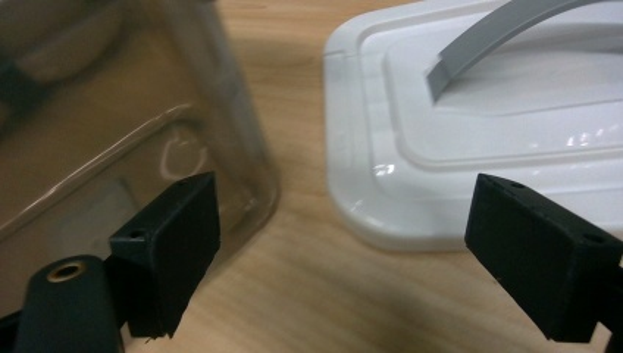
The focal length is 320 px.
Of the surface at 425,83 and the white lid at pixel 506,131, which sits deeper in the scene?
The surface at 425,83 is the farther one.
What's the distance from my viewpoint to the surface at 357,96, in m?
0.185 m from the camera.
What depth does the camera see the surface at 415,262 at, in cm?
The surface at 415,262 sits about 13.8 cm away.
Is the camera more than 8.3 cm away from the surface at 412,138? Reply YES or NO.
YES
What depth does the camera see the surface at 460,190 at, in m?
The surface at 460,190 sits about 0.142 m away.
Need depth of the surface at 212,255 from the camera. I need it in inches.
The depth is 3.5 in.
